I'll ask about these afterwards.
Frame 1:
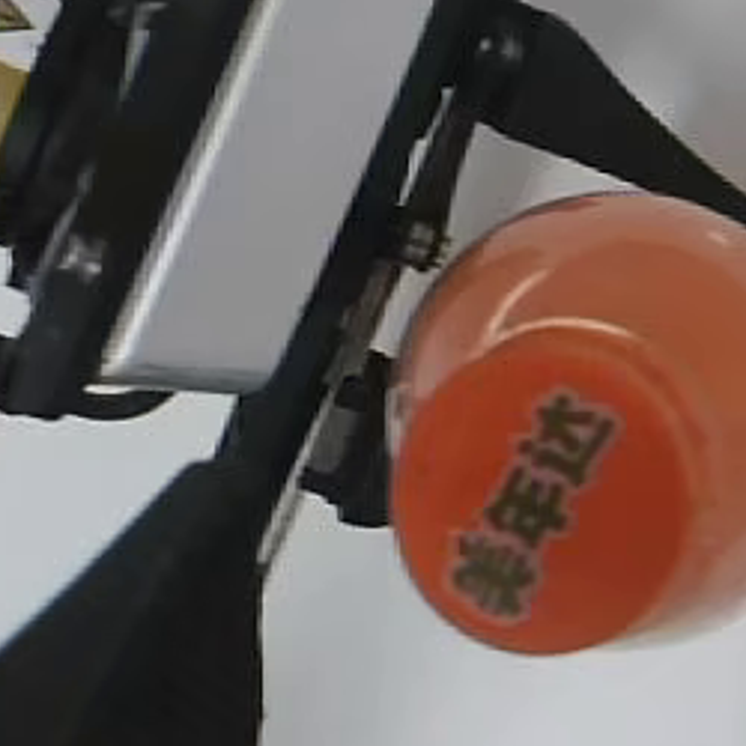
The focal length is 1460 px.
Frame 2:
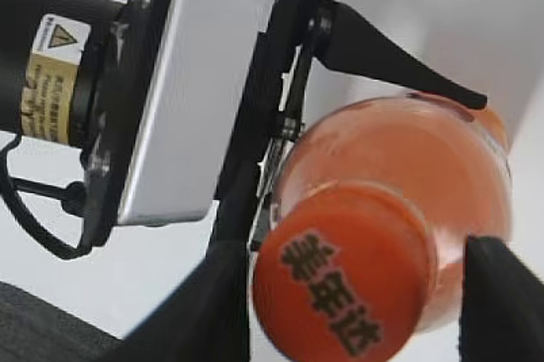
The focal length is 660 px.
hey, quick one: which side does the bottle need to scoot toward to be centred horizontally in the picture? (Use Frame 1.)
left

